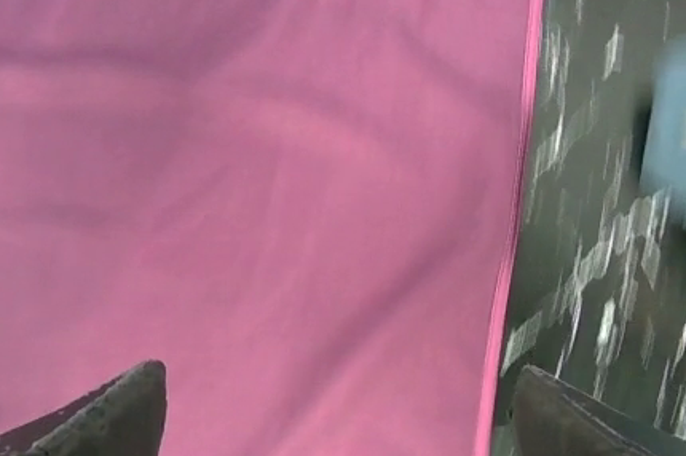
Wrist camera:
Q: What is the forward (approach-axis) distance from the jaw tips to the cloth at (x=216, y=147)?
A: About 0.257 metres.
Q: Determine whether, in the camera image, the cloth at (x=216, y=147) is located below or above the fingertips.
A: In the camera image, the cloth at (x=216, y=147) is above the fingertips.
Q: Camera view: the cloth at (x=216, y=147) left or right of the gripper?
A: It's left for the cloth at (x=216, y=147).
